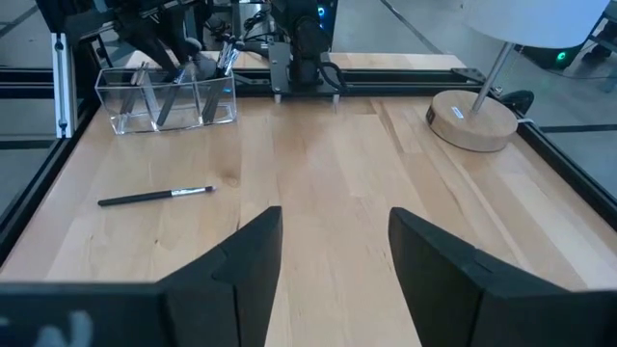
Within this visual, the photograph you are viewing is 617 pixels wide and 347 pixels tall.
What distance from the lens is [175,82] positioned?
1.458ft

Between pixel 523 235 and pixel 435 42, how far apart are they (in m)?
3.04

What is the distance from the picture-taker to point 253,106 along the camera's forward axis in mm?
553

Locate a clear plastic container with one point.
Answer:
(174,101)

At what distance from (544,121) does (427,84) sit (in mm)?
2226

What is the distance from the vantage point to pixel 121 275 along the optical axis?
0.31 meters

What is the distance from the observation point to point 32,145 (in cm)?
42.8

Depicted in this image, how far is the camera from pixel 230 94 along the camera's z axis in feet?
1.59

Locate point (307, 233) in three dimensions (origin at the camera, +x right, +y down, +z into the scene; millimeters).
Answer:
(0, 71, 364)

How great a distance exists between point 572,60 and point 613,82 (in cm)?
39.5

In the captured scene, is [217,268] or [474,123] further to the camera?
[474,123]

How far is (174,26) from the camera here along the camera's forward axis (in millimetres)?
417

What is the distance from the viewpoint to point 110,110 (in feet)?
1.44

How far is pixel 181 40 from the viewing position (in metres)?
0.44

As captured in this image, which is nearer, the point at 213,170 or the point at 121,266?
the point at 121,266

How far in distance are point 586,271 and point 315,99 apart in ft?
1.50

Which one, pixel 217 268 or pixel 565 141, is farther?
pixel 565 141

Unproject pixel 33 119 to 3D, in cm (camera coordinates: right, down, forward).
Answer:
(-41.7, -8.2, 46.9)
